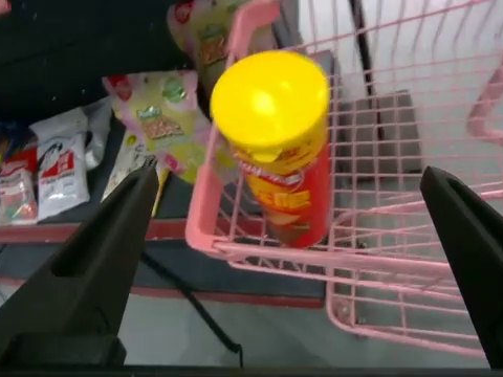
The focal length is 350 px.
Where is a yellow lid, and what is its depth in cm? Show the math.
Position in the image: (270, 94)
Edge pixels: (222, 133), (318, 66)
Size in pixels = √((318 − 222)² + (133 − 66)²) = 117 px
Physical size ≈ 7.5 cm
Distance from the camera = focal length × physical size ÷ size in pixels = 350 × 7.5 ÷ 117 = 22.4 cm
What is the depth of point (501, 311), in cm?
8.4
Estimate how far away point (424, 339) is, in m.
0.79
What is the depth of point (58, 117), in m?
0.75
